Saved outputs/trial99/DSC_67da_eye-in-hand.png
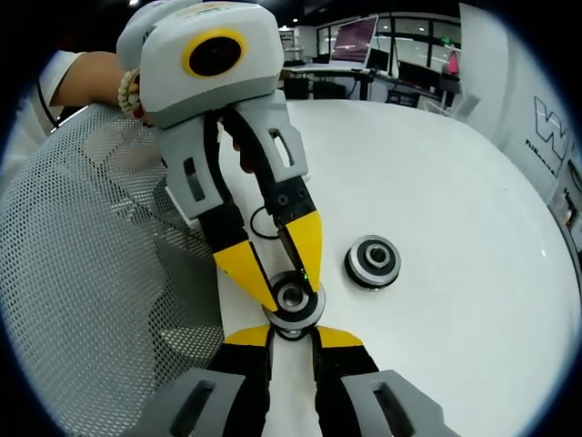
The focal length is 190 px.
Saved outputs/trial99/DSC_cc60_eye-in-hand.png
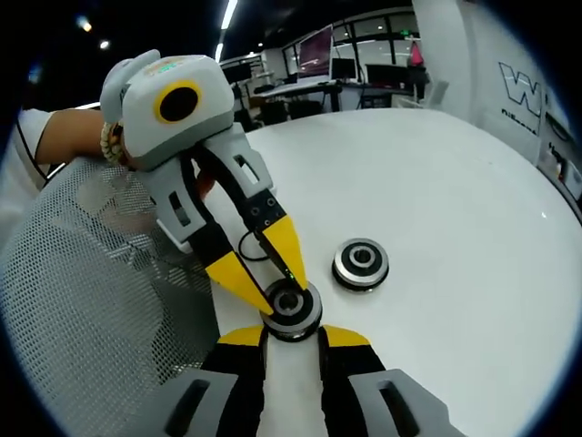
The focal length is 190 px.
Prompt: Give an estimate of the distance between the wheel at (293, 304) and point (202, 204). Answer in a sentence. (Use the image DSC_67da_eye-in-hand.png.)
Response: distance from the wheel at (293, 304) to point (202, 204) is roughly 8.2 cm

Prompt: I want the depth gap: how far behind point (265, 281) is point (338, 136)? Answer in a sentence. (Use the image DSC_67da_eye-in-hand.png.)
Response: Along the depth axis, point (338, 136) lies beyond point (265, 281) by 17.8 cm.

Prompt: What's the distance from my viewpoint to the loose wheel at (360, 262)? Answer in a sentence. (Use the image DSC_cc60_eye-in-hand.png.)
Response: The estimated depth of the loose wheel at (360, 262) from the camera is 13.4 cm.

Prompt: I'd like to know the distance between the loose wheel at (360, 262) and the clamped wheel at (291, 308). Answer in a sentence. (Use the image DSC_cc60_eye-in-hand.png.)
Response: Going straight from the loose wheel at (360, 262) to the clamped wheel at (291, 308) covers 5.9 cm.

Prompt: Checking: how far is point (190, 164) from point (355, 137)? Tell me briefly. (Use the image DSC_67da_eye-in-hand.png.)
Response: distance from point (190, 164) to point (355, 137) is roughly 27.2 cm

